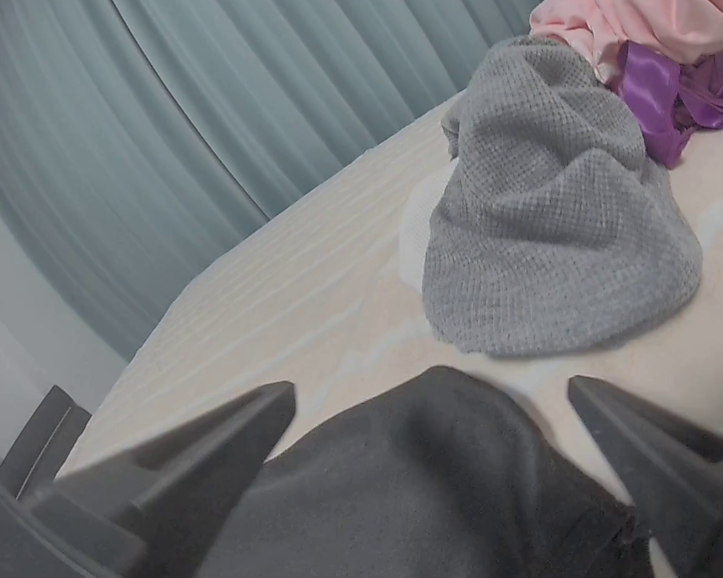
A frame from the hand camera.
Operator: If you stretched a string from point (720, 253) straight to point (344, 465), how long would it be?
[A] 0.194m [B] 0.340m
Robot: A
Operator: Length of the straight line joining point (383, 21) and point (690, 279)?
[A] 0.784m [B] 1.322m
Robot: B
Operator: What's the z-distance of point (344, 465) from the camera?
[A] 0.091m [B] 0.213m [C] 0.139m [D] 0.059m
Robot: C
Operator: Which is at less depth: point (668, 130) or point (275, 177)?
[A] point (668, 130) [B] point (275, 177)
Robot: A
